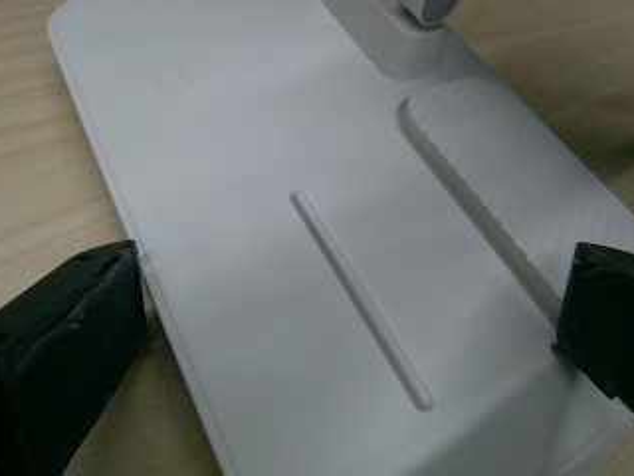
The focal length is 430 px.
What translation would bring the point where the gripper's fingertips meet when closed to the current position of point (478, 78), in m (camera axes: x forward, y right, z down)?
(0.016, 0.040, -0.056)

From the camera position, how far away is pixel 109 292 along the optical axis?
2.84 inches

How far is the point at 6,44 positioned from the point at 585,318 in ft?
0.578

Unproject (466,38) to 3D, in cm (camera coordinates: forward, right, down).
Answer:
(18.1, 6.3, -8.4)

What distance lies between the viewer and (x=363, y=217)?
0.320 feet

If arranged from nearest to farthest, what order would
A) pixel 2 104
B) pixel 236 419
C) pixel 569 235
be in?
1. pixel 236 419
2. pixel 569 235
3. pixel 2 104

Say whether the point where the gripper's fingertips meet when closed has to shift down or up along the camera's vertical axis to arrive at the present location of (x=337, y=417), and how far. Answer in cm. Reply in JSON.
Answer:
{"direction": "down", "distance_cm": 2.6}

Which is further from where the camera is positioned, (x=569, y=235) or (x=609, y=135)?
(x=609, y=135)

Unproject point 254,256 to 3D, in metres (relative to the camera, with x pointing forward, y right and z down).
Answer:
(0.091, -0.013, 0.004)

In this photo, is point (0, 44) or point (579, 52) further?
point (579, 52)

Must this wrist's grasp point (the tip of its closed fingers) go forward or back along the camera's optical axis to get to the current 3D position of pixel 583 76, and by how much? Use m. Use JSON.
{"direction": "forward", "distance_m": 0.069}

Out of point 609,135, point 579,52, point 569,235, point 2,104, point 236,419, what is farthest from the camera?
point 579,52

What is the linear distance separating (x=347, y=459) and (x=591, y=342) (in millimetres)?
53

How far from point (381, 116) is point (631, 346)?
0.074 m

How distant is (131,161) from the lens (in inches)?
3.87

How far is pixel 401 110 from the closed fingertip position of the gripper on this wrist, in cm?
4.4

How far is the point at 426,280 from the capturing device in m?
0.094

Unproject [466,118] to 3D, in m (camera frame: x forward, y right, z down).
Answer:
(0.112, 0.039, -0.031)

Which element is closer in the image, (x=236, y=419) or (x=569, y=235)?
(x=236, y=419)

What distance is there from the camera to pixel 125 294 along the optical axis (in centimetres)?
7.8

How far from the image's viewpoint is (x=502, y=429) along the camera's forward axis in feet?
0.280

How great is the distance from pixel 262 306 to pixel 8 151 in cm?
8.7

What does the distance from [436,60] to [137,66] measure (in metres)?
0.087

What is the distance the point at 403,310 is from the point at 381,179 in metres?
0.031

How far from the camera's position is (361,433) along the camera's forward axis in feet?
0.264

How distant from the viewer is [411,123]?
0.108 metres

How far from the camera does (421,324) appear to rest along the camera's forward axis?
0.300ft
